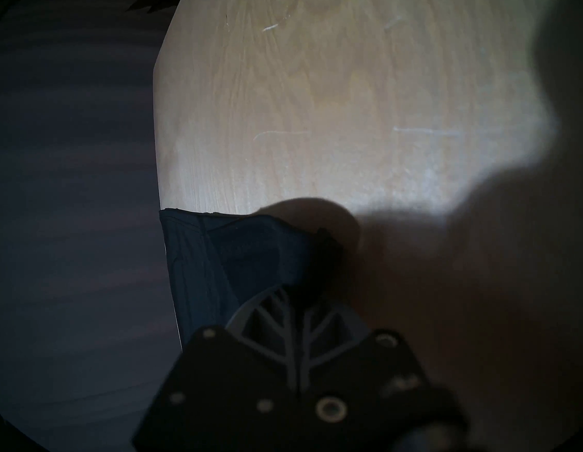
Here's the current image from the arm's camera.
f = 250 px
> Depth reading at the surface at (398, 225)?
7.8 centimetres
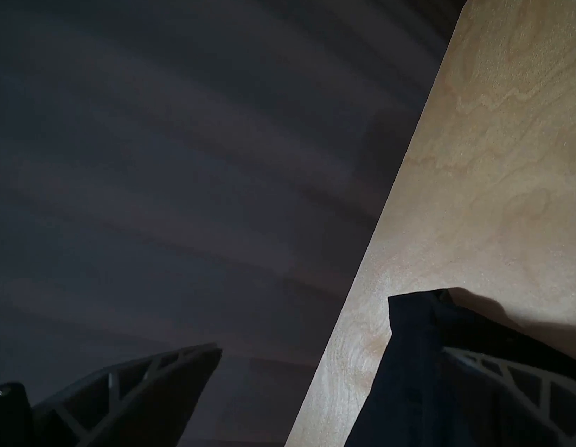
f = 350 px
> Depth reading at the surface at (293, 282)?
86.5 centimetres
